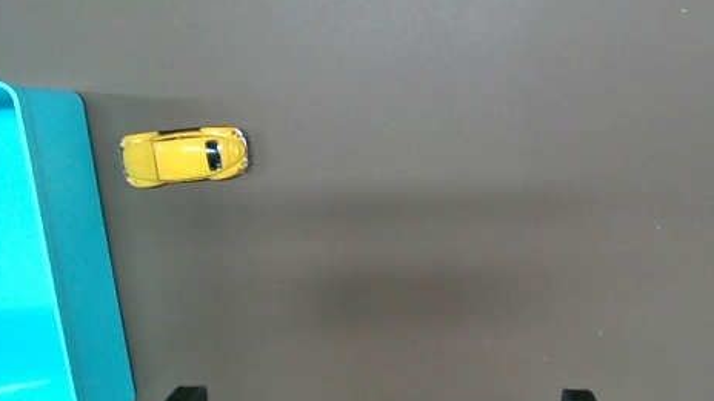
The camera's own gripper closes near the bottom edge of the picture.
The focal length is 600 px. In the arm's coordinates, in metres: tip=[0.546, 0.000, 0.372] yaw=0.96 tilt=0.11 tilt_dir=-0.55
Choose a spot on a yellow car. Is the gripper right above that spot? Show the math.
Yellow car: pixel (206, 152)
Going straight down, the gripper lands at: (410, 161)
Error right in the image ~ -0.171 m
Error up in the image ~ 0.017 m
Image right, in the arm's axes = (cos(yaw), sin(yaw)) = (cos(0.96), sin(0.96)) = (0.574, 0.819)
Image up, in the arm's axes = (-sin(yaw), cos(yaw)) = (-0.819, 0.574)
Move = error right * image right + error up * image up = -0.171 * (0.574, 0.819) + 0.017 * (-0.819, 0.574) = (-0.112, -0.130) m
New position = tip + move = (0.546, 0.000) + (-0.112, -0.130) = (0.434, -0.130) m
Length of the move = sqrt((-0.112)**2 + (-0.130)**2) = 0.172 m
Lined up (within 0.02 m)? 0.172 >= 0.02, so no
